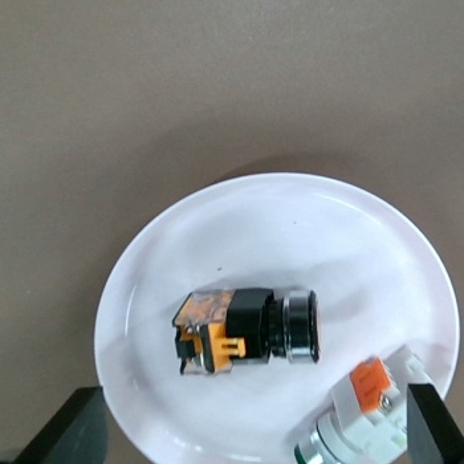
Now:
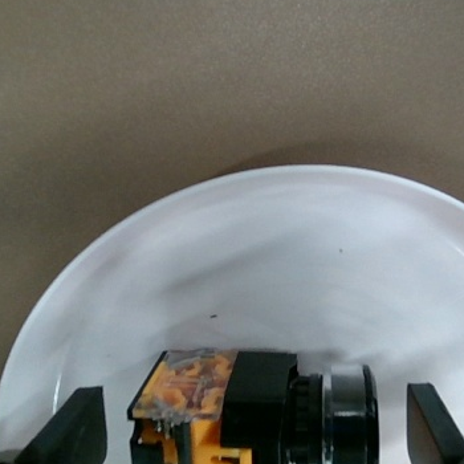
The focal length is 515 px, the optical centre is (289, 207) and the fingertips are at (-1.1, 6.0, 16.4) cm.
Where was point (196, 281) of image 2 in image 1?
[208, 248]
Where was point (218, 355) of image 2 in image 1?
[223, 292]
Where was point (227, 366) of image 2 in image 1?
[228, 297]
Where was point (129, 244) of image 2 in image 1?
[165, 228]
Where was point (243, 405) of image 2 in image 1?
[237, 315]
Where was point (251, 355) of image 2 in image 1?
[243, 291]
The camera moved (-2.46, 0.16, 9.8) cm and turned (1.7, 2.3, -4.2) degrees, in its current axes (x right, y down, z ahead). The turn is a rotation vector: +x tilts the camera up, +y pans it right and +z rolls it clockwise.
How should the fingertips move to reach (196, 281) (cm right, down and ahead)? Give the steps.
Same point in image 1: (208, 248)
Lens distortion: small
With the camera's turn undone = (208, 248) rotated by (-1.7, -2.3, 4.2) degrees = (183, 257)
Disparity in y = 257 - 281 = -24 px
Pixels from centre = 257 - 207 = 50 px
Depth = (focal length · move down - pixels from centre · move ahead) / disparity = (515 · 0.16 - 50 · 9.8) / (-24) = (82.4 - 490) / (-24) = -407.6 / (-24) = 17.0 cm
Right of the camera = (x - centre x) · depth / focal length = (196 - 289) · 17.0 / 515 = -3.1 cm
Down from the camera = (y - centre y) · depth / focal length = (281 - 207) · 17.0 / 515 = 2.4 cm
From the fingertips = (right, down, depth) - fingertips = (-3.1, 2.4, 17.0) - (-1.1, 6.0, 16.4) = (-2.0, -3.6, 0.6) cm
Is that point where the fingertips would close? no
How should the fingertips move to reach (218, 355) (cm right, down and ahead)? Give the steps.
Same point in image 1: (223, 292)
Lens distortion: small
With the camera's turn undone = (223, 292) rotated by (-1.7, -2.3, 4.2) degrees = (195, 302)
Disparity in y = 302 - 355 = -53 px
Pixels from centre = 302 - 207 = 95 px
Depth = (focal length · move down - pixels from centre · move ahead) / disparity = (515 · 0.16 - 95 · 9.8) / (-53) = (82.4 - 931) / (-53) = -848.6 / (-53) = 16.0 cm
Right of the camera = (x - centre x) · depth / focal length = (218 - 289) · 16.0 / 515 = -2.2 cm
Down from the camera = (y - centre y) · depth / focal length = (355 - 207) · 16.0 / 515 = 4.6 cm
From the fingertips = (right, down, depth) - fingertips = (-2.2, 4.6, 16.0) - (-1.1, 6.0, 16.4) = (-1.1, -1.4, -0.4) cm
Is that point where the fingertips would close? maybe
